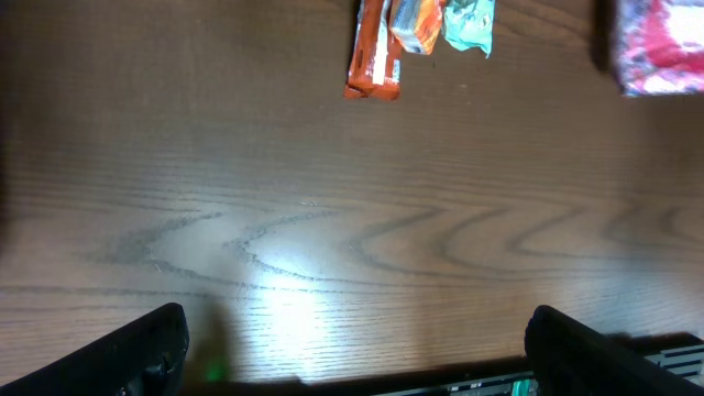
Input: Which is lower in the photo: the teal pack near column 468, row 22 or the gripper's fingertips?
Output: In the photo, the gripper's fingertips appear lower than the teal pack near column 468, row 22.
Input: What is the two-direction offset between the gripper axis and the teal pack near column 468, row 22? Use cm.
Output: Move 9.6cm right and 7.4cm up.
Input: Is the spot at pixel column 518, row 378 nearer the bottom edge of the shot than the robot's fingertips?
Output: Yes.
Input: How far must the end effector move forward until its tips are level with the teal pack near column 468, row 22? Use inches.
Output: Estimated 10.4in.
